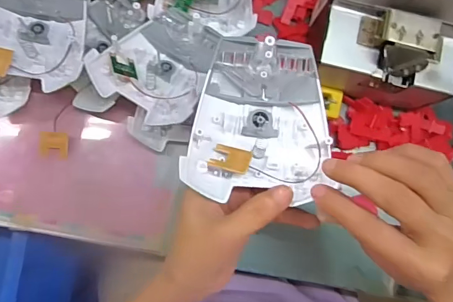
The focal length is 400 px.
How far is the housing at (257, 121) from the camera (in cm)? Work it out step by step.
Endpoints: (224, 39), (224, 203)
Actual size ~ 11.1 cm
Size in pixels = 203 - 39 = 164 px
Distance from the camera = focal length * actual size / size in pixels = 400 * 11.1 / 164 = 27.1 cm
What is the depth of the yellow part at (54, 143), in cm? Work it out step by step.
Endpoints: (39, 145), (69, 145)
Actual size ~ 2.8 cm
Size in pixels = 69 - 39 = 30 px
Distance from the camera = focal length * actual size / size in pixels = 400 * 2.8 / 30 = 37.3 cm
